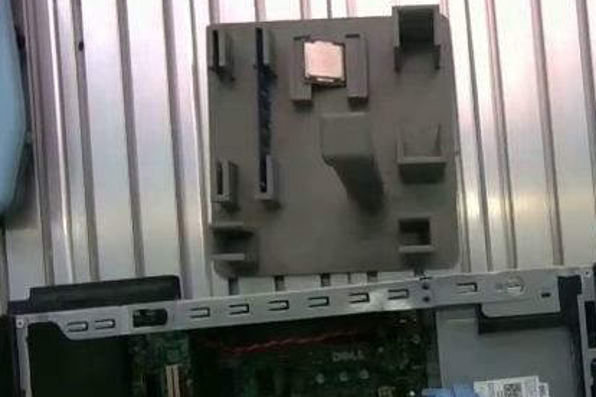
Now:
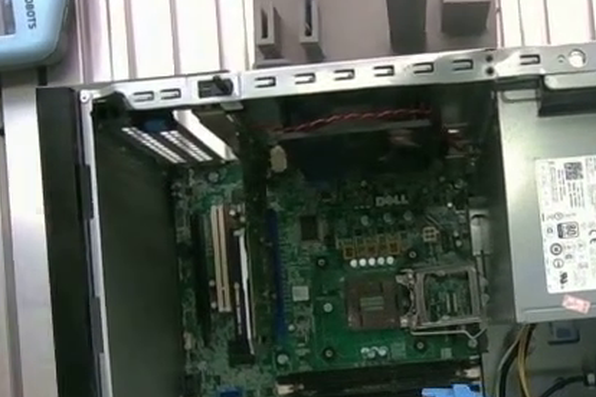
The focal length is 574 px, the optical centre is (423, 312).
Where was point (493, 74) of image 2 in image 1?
[429, 302]
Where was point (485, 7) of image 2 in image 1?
[441, 165]
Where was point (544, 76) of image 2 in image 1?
[481, 305]
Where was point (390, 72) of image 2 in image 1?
[325, 303]
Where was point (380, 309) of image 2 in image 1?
out of view
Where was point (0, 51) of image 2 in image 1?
out of view
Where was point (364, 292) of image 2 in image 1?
out of view
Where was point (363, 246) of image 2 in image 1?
out of view
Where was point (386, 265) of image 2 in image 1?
out of view
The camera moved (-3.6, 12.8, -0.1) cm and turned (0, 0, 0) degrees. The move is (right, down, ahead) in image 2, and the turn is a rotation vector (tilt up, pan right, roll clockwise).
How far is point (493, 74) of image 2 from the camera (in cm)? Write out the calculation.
Match in image 1: (429, 302)
Lens distortion: small
Without the rotation = (429, 302) rotated by (0, 0, 0) degrees = (429, 302)
Shift in y = 302 - 74 = 228 px
Pixels from centre = 302 - 312 = -10 px
Depth = (focal length × move down - pixels from centre × move ahead) / shift = (574 × 12.8 - (-10) × (-0.1)) / 228 = (7347.2 - 1) / 228 = 7346.2 / 228 = 32.2 cm
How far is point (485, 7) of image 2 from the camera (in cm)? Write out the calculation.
Match in image 1: (441, 165)
Lens distortion: small
Without the rotation = (441, 165) rotated by (0, 0, 0) degrees = (441, 165)
Shift in y = 165 - 7 = 158 px
Pixels from centre = 165 - 312 = -147 px
Depth = (focal length × move down - pixels from centre × move ahead) / shift = (574 × 12.8 - (-147) × (-0.1)) / 158 = (7347.2 - 14.7) / 158 = 7332.5 / 158 = 46.4 cm
